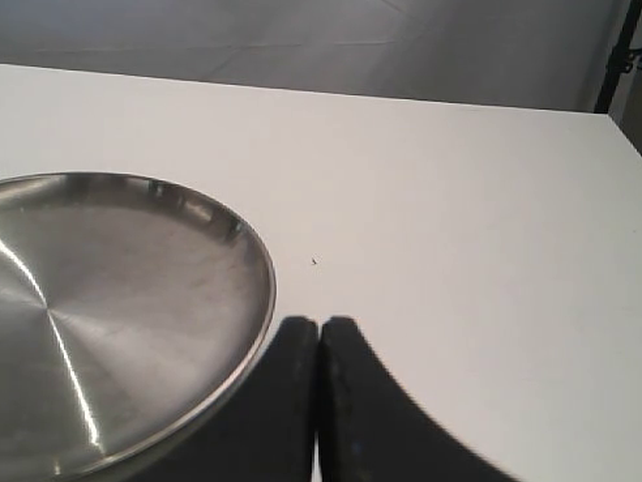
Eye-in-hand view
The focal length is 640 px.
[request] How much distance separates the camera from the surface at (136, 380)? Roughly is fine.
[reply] It's 13 in away.
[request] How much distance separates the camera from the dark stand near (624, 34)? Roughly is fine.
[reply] It's 37 in away.
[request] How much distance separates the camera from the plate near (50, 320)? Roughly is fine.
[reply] It's 14 in away.
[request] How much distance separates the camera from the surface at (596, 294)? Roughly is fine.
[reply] It's 17 in away.
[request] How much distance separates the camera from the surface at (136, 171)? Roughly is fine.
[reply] It's 20 in away.
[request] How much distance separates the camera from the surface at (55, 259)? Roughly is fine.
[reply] It's 16 in away.
